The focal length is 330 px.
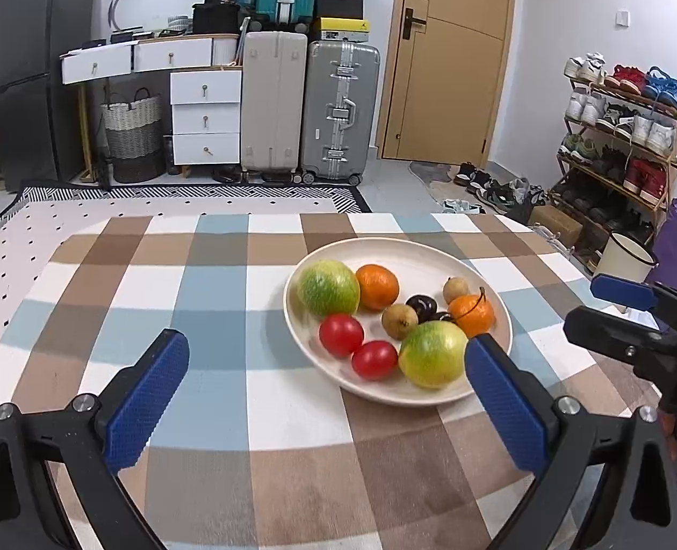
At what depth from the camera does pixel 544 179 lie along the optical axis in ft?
6.43

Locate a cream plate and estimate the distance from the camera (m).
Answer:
(420, 254), 0.390 m

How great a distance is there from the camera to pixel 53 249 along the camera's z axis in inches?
42.90

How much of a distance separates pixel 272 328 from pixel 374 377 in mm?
105

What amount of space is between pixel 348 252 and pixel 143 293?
232 mm

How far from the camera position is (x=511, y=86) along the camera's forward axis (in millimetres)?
2110

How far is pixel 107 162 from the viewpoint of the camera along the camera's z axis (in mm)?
1607

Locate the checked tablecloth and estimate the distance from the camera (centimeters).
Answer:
(238, 308), 31.4 centimeters

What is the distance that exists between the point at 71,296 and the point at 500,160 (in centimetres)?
290.6

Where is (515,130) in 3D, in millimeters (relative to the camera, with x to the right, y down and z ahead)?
(1436, -1110, 2182)

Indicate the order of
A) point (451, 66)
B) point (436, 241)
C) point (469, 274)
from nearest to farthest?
1. point (469, 274)
2. point (436, 241)
3. point (451, 66)

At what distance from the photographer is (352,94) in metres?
1.54

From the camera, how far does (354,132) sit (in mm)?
1663

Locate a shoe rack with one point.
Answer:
(625, 136)

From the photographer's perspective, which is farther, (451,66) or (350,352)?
(451,66)

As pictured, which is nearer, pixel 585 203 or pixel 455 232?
pixel 455 232

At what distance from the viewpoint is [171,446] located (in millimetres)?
190

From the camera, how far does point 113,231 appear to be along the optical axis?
384 mm

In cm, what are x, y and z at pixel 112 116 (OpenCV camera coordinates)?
(-127.2, -85.3, 136.9)

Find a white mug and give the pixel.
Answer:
[625, 257]

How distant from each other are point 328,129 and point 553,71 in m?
1.70
